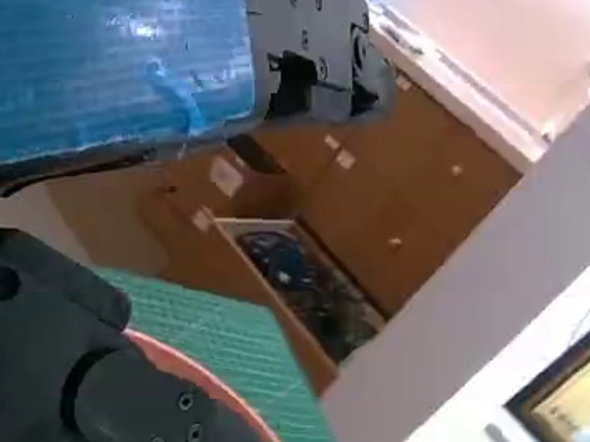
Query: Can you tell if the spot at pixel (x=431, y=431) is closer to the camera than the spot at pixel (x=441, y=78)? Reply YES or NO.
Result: YES
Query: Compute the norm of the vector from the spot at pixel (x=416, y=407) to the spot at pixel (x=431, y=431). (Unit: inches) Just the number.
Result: 1.9
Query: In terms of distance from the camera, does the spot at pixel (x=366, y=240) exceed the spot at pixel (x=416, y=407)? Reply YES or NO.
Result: YES
